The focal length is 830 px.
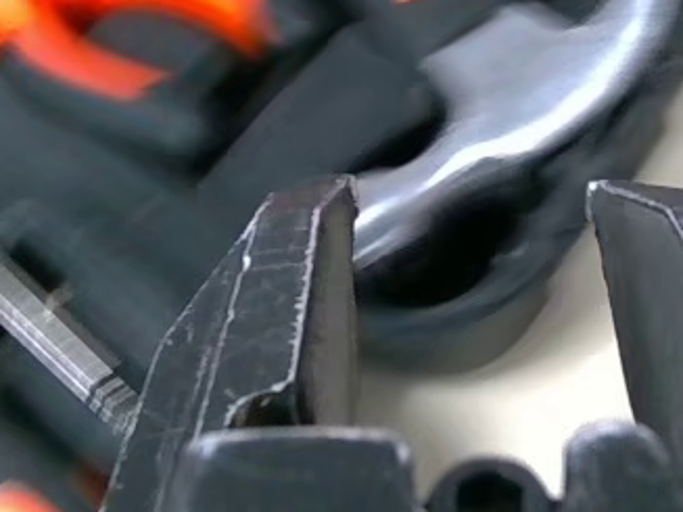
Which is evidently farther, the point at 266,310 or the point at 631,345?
the point at 631,345

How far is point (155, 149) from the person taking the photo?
18.3 centimetres

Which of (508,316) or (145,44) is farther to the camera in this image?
(145,44)

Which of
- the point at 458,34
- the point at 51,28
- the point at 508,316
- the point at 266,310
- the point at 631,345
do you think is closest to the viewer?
the point at 266,310

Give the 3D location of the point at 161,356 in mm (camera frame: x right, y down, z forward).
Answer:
(-15, 8, 70)

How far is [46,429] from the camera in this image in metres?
0.16

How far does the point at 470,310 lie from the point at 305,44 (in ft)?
0.26

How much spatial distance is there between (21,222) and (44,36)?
2.31 inches

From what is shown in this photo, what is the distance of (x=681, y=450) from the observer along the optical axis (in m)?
0.08

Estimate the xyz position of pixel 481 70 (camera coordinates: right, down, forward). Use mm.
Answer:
(30, -39, 170)

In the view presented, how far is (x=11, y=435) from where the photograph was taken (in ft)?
0.53

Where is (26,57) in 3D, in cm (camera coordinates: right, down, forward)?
(-7.9, -5.0, 21.0)

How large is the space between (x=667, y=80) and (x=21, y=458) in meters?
0.14

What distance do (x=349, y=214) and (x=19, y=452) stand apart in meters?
0.09

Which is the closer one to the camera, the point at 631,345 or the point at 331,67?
the point at 631,345

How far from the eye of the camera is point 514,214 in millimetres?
152

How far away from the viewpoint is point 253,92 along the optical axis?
0.19 metres

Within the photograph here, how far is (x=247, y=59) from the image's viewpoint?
0.634ft

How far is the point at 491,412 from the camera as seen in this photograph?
15.3 cm

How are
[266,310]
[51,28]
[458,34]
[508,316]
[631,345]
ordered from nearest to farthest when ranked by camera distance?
1. [266,310]
2. [631,345]
3. [508,316]
4. [458,34]
5. [51,28]

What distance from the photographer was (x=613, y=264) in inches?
3.97

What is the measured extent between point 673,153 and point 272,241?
123mm
